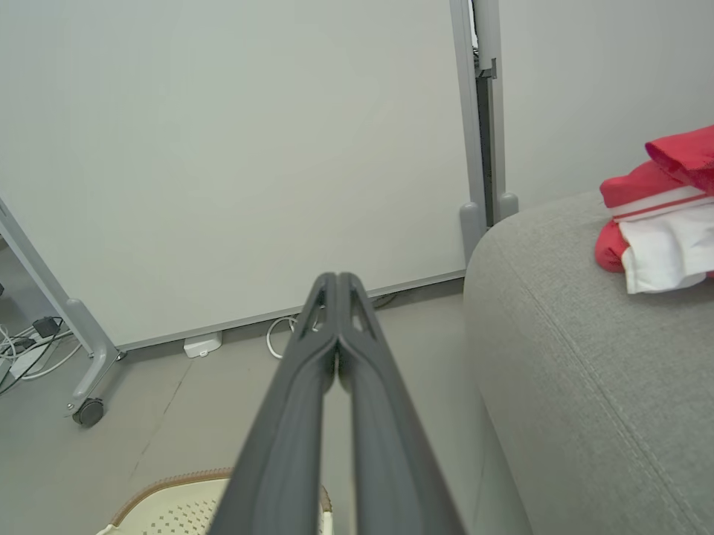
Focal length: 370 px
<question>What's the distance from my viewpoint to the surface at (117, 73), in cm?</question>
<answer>~61.0 cm.</answer>
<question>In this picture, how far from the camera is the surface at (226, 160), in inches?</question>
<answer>~27.4 in.</answer>
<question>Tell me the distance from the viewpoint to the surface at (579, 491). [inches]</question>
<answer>~9.5 in.</answer>
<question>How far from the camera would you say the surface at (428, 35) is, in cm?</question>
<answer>~60.7 cm.</answer>
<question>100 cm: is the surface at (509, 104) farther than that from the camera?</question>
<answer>No.</answer>
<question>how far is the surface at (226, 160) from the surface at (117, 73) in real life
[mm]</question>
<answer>~235 mm.</answer>
